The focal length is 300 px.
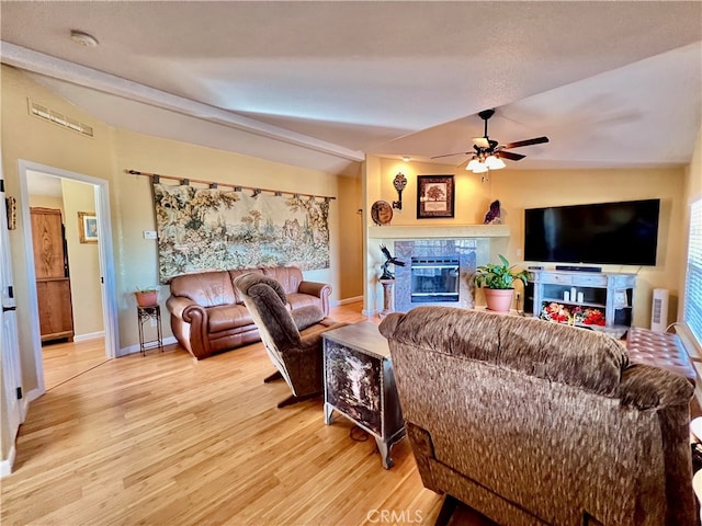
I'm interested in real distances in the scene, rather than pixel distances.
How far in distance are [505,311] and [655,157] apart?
2.77 metres

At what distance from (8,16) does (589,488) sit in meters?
3.63

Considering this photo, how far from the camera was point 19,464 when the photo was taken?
5.98ft

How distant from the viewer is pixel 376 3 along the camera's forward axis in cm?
165

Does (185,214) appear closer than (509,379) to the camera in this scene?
No

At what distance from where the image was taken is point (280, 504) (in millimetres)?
1545

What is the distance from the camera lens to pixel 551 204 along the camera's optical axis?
191 inches

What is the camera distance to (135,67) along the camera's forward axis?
2434mm

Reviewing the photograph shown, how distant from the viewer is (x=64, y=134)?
288 centimetres

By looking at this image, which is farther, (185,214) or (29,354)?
(185,214)

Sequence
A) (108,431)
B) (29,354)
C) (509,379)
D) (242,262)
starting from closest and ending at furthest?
(509,379) → (108,431) → (29,354) → (242,262)

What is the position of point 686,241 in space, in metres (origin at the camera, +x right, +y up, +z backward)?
(4.00, 0.26, -3.62)

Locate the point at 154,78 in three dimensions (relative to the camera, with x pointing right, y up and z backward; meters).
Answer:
(-1.70, 1.60, -2.62)

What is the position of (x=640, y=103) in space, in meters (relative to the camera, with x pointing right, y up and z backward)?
(2.58, 1.43, -2.71)

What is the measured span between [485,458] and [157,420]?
229cm

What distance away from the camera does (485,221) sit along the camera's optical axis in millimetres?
5328

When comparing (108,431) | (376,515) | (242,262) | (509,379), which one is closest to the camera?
(509,379)

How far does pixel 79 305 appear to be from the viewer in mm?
3979

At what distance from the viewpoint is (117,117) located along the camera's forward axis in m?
3.30

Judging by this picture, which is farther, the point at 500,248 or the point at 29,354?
the point at 500,248

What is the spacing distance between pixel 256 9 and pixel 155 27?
721 millimetres

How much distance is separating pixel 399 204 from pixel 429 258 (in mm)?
1113

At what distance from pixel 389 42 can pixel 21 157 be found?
303 centimetres
